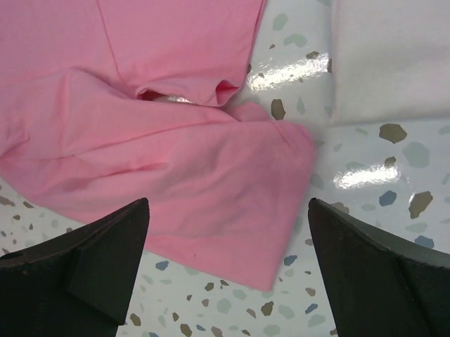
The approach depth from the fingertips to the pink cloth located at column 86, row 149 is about 12cm.
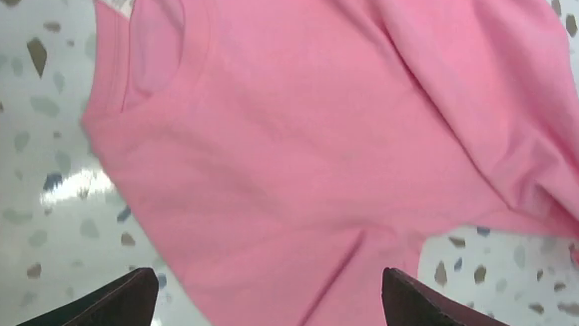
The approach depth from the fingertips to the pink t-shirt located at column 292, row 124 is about 18cm.
